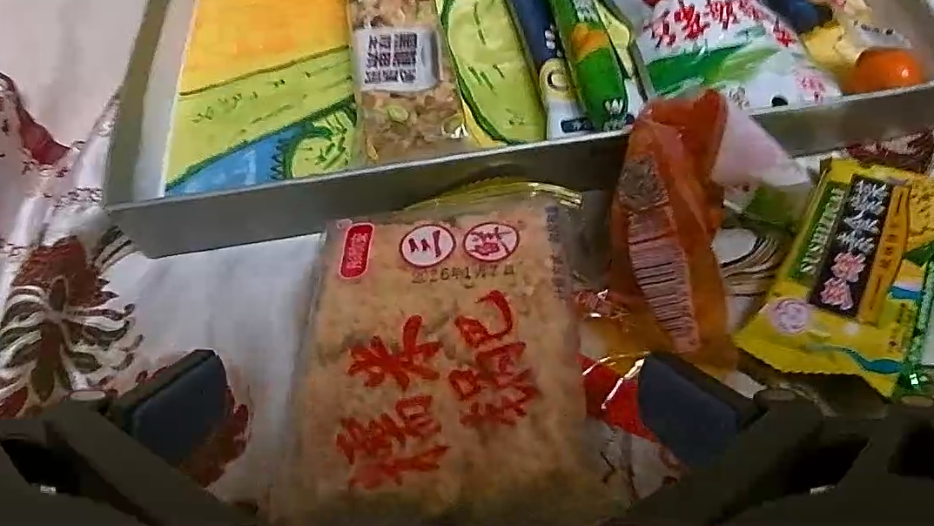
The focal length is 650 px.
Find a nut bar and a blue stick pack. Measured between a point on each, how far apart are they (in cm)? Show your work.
Nut bar: pixel (397, 48), depth: about 23.5 cm
Blue stick pack: pixel (528, 13), depth: about 27.2 cm
Offset in the image plane: about 6.1 cm
Depth offset = 27.2 - 23.5 = 3.7 cm
Total distance = sqrt(offset in the image plane^2 + depth offset^2) = sqrt(6.1^2 + 3.7^2) = 7.1 cm
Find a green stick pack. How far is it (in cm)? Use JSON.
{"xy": [581, 23], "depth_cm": 23.8}
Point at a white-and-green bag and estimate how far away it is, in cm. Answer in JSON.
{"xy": [706, 13], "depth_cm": 24.5}
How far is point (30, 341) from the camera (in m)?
0.177
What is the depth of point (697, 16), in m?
0.246
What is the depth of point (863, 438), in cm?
7.5
